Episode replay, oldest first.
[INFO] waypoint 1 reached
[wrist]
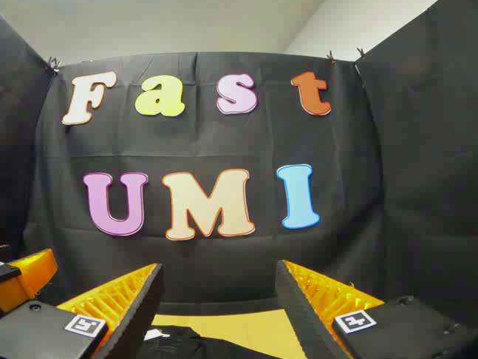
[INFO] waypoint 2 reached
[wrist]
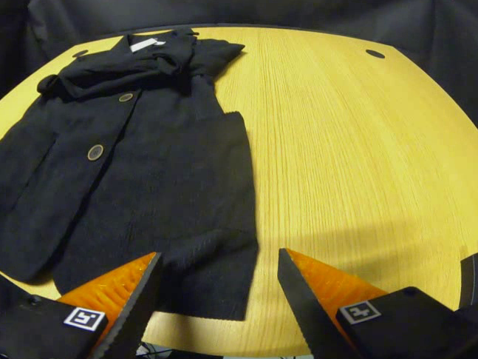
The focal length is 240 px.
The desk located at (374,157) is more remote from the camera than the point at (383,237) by 6.4 cm.
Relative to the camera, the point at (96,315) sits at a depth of 6.6 cm.
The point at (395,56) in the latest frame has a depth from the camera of 49.6 cm.
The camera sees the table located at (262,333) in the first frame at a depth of 61.8 cm.
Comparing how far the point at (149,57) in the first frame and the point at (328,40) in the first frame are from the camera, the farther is the point at (328,40) in the first frame.
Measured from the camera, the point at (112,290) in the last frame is 9.3 cm away.
